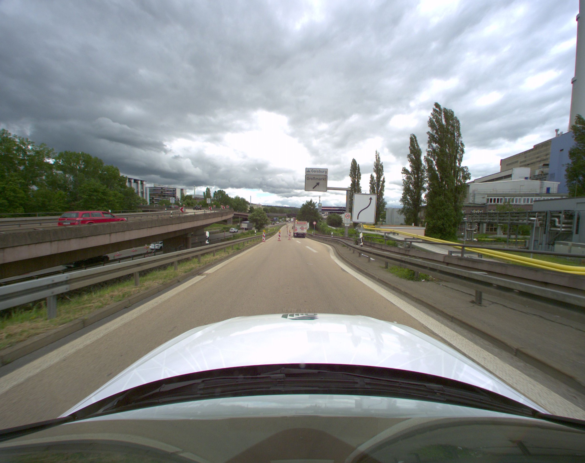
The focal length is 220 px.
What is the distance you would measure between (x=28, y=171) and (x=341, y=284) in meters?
76.8

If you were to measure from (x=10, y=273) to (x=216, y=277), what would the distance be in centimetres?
1403

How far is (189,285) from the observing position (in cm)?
615

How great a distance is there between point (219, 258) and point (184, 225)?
12.9m

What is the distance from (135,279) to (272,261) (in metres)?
6.14

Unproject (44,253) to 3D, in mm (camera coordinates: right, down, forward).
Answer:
(-11801, 1077, 10239)

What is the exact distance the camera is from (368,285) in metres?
6.18

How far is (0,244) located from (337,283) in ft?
43.7

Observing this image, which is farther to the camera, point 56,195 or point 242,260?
point 56,195

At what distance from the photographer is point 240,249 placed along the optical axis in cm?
1586

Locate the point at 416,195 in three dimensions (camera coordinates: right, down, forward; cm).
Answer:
(3613, -1043, 6602)

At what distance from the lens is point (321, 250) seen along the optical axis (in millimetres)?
16955

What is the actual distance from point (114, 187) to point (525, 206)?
134 metres

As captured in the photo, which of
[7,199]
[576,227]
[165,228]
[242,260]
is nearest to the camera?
[242,260]

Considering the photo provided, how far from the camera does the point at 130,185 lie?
240 ft

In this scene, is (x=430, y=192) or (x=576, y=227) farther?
(x=430, y=192)

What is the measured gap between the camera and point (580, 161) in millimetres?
53874

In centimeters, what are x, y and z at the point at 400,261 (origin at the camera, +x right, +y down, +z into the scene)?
(308, 92, 650)

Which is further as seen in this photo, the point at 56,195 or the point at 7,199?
the point at 56,195

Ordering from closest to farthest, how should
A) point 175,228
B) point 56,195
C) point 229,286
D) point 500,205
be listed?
1. point 229,286
2. point 175,228
3. point 56,195
4. point 500,205

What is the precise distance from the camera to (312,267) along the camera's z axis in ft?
30.0

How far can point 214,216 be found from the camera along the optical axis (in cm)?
2891

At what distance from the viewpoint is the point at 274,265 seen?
9564 mm
